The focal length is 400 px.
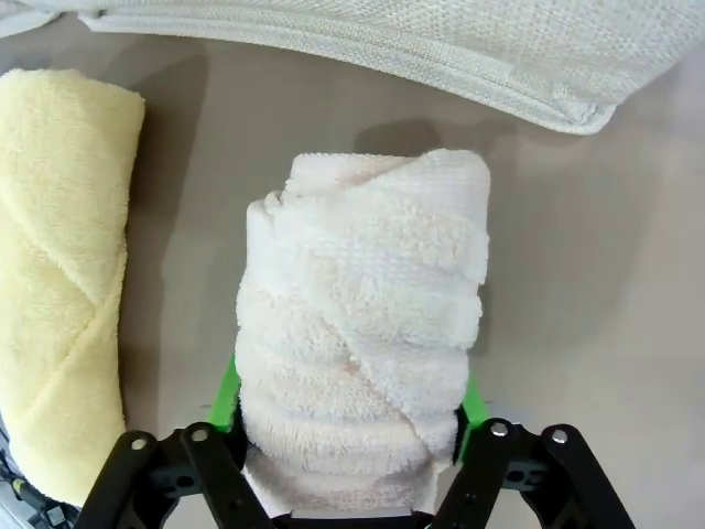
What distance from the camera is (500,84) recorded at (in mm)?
118

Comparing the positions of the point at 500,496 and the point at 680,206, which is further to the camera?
the point at 500,496

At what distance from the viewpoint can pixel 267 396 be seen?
0.106 metres

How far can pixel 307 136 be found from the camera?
151 mm

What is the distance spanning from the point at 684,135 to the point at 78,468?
32.3 centimetres

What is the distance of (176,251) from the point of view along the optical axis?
0.173 meters

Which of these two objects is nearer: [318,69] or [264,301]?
[264,301]

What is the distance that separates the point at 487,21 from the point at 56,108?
0.476 ft

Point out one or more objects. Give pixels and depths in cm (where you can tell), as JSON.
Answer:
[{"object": "yellow roll", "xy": [60, 254], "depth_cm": 12.7}, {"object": "woven basket wall", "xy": [441, 44]}]

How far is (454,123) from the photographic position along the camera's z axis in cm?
13.9

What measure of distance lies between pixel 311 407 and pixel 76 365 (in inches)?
4.73

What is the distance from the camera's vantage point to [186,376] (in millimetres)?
184

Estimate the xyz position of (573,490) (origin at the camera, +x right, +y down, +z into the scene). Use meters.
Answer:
(0.053, 0.053, 0.076)

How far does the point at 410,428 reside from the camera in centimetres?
10.5

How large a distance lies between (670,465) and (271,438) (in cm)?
19.9

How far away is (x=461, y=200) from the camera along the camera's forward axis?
0.100 m

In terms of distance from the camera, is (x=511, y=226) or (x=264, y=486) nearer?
(x=264, y=486)

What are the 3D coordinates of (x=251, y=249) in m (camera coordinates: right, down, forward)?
(-0.029, -0.006, 0.112)
